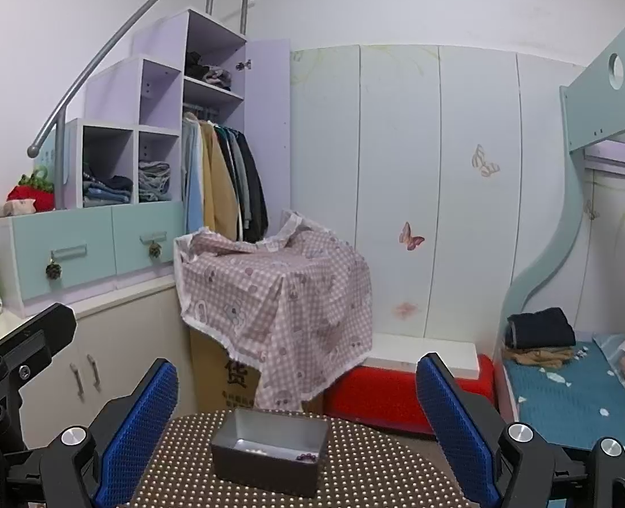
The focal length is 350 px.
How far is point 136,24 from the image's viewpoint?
140.5cm

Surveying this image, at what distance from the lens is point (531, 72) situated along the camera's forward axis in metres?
1.306

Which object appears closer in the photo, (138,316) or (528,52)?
(138,316)

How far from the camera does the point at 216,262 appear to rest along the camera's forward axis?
3.991 feet

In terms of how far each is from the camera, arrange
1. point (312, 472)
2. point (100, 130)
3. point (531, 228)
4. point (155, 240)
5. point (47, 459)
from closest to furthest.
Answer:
point (47, 459) → point (312, 472) → point (100, 130) → point (155, 240) → point (531, 228)

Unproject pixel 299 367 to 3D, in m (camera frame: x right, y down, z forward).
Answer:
(-0.043, 0.378, 1.141)

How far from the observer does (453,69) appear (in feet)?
4.784

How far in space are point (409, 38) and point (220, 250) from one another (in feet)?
4.584

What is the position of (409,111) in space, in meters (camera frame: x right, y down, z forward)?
(0.476, -0.692, 1.577)

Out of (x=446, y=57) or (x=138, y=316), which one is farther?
(x=446, y=57)

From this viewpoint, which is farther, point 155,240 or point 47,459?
point 155,240

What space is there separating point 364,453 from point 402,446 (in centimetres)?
6.4

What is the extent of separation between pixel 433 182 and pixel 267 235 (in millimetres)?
883

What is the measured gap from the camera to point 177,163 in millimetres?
1376

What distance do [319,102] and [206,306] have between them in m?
1.180

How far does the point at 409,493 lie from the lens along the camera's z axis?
0.380 meters

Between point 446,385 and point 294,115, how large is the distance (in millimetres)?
1861

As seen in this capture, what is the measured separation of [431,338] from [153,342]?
4.277ft

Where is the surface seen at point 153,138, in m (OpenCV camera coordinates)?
(-0.660, -0.493, 1.327)

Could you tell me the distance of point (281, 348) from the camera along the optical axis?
3.475ft

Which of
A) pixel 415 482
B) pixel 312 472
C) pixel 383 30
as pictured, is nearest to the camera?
pixel 312 472

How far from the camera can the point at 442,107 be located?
1.514 m

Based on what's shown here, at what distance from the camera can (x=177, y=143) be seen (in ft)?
4.466
